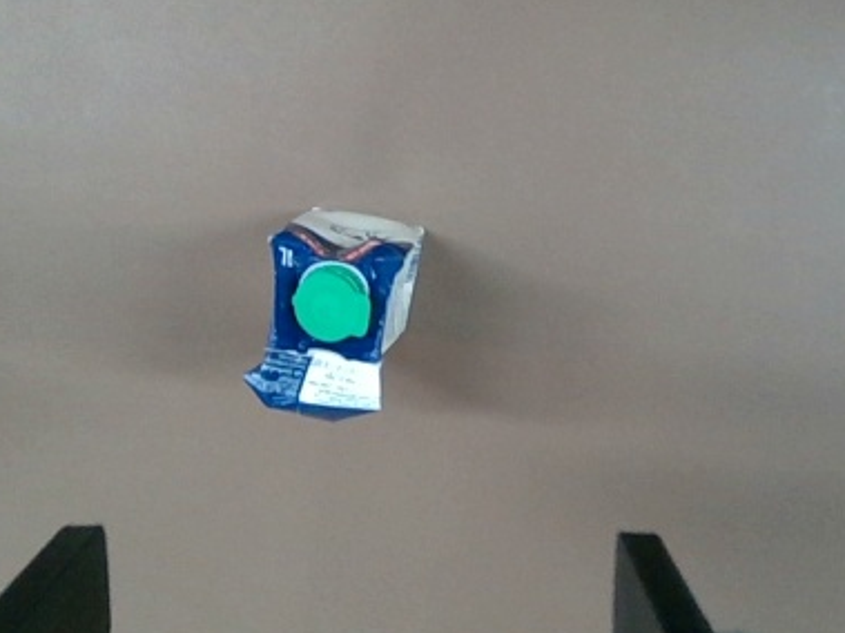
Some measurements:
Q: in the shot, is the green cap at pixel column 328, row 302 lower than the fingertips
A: no
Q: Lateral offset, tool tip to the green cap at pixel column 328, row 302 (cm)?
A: 2.9 to the left
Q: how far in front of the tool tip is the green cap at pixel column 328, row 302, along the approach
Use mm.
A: 206
